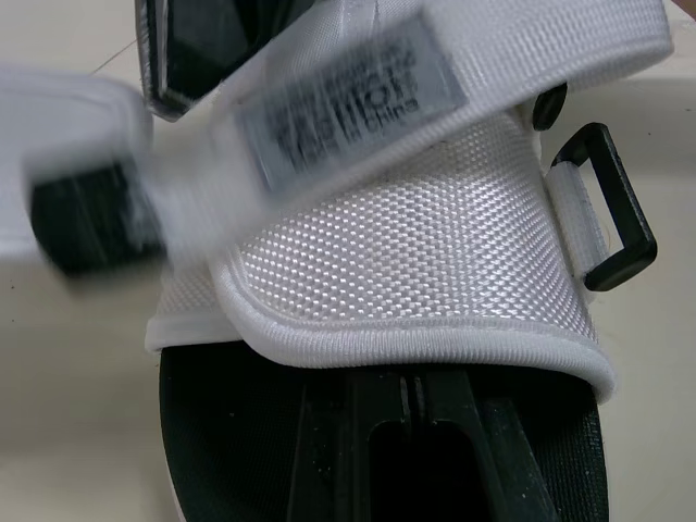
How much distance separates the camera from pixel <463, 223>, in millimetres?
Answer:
I'd say 77 millimetres.
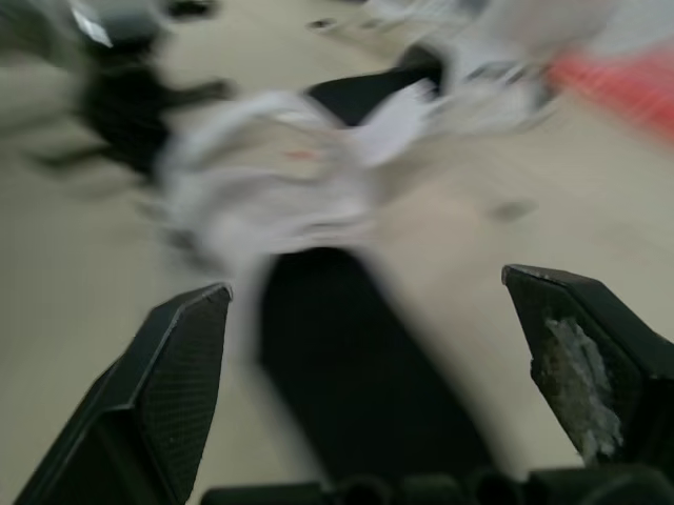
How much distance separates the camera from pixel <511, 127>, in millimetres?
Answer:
I'd say 380 millimetres.
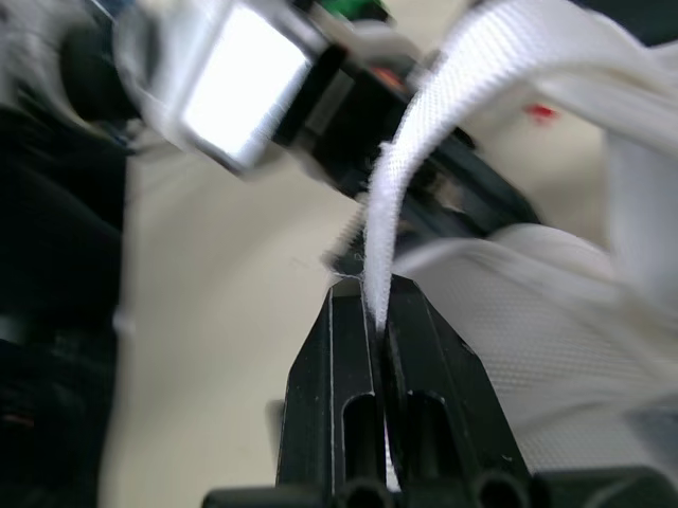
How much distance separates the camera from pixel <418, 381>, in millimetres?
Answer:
I'd say 63 millimetres.
